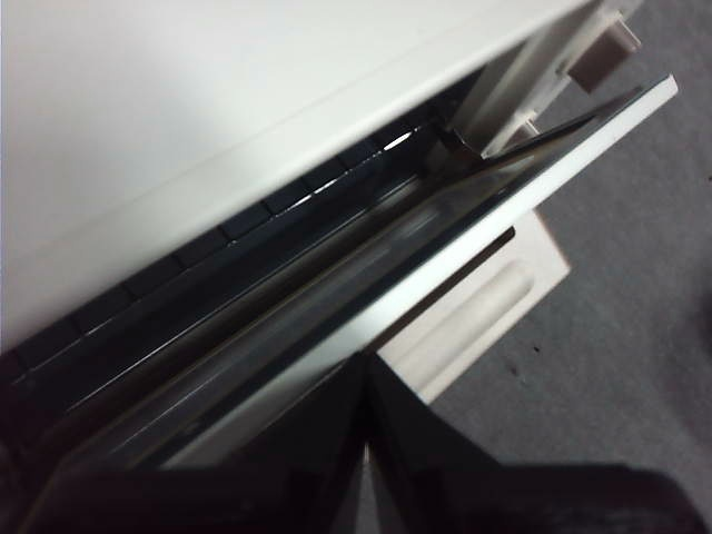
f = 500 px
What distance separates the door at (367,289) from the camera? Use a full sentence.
In this image, the depth of the door at (367,289) is roughly 13.0 cm.
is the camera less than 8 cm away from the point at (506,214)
no
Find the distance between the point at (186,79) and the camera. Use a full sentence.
The depth of the point at (186,79) is 12.6 cm.
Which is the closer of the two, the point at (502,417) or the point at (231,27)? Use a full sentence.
The point at (502,417) and the point at (231,27) differ in depth, and the closer of them is the point at (231,27).
